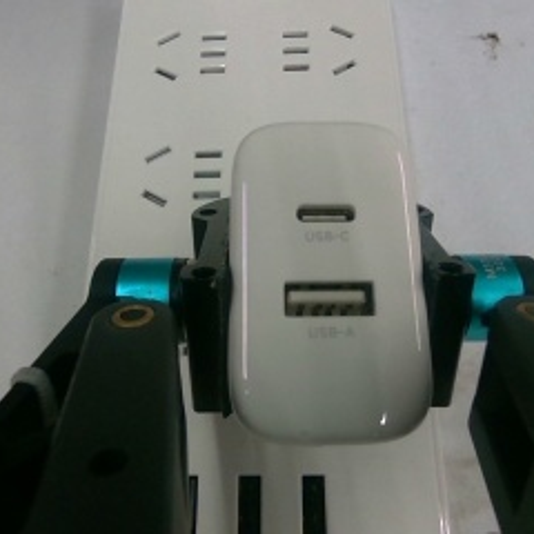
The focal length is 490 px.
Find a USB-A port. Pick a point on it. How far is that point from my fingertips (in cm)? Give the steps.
Where the fingertips would meet: pixel (306, 294), depth ≈ 11.2 cm
USB-A port: pixel (332, 299), depth ≈ 8.5 cm
Ahead = object depth - fingertip depth = 8.5 - 11.2 = -2.7 cm
Right of the fingertips ≈ 0.2 cm
Down from the fingertips ≈ -0.1 cm
Straight-line distance = √(ahead² + right² + down²) = √((-2.7)² + 0.2² + (-0.1)²) = 2.7 cm
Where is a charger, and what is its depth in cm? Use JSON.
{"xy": [330, 372], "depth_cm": 8.2}
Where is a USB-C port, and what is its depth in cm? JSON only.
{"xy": [312, 214], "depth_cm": 9.3}
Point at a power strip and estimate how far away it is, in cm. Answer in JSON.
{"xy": [232, 65], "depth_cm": 14.6}
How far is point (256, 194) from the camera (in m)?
0.093
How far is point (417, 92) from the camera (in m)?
0.176
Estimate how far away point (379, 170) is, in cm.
9.5
